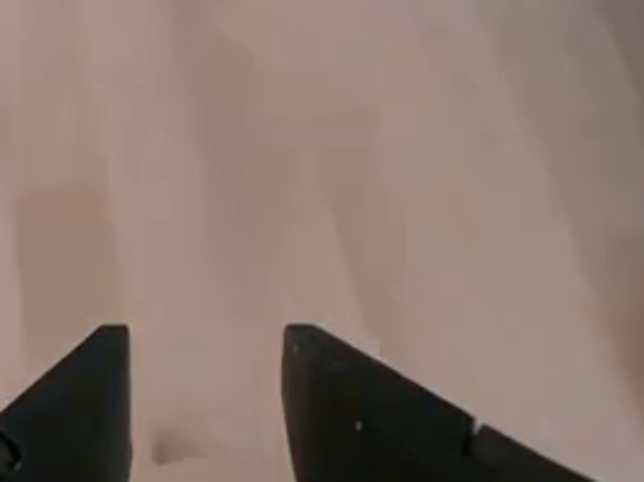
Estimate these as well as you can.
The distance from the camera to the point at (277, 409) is 12.9 inches.
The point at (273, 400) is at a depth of 13.0 inches.
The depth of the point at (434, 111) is 14.7 inches.
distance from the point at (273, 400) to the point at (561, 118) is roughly 6.9 inches
